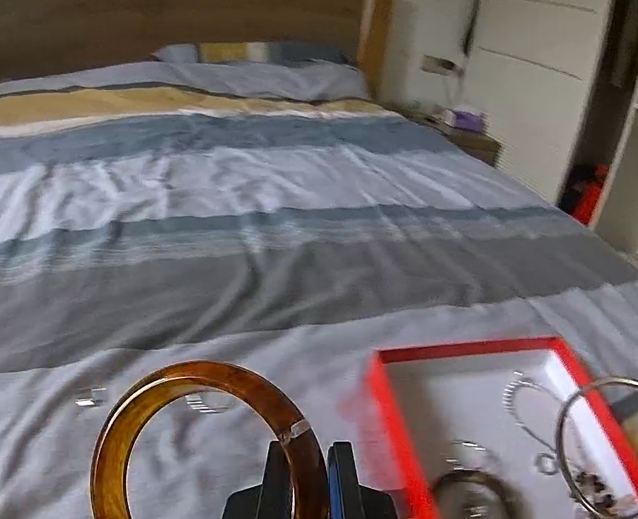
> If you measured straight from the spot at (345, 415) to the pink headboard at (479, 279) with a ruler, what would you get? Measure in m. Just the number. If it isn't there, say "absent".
absent
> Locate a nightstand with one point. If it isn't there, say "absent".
(467, 139)
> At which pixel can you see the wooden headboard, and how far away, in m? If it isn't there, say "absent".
(159, 23), 1.44m
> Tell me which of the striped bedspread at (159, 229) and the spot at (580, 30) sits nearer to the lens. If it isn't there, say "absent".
striped bedspread at (159, 229)
